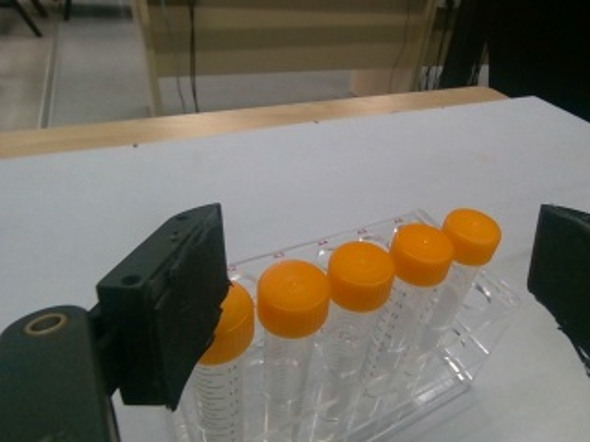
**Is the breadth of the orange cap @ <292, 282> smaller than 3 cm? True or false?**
True

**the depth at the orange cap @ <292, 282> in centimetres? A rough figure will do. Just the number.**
11

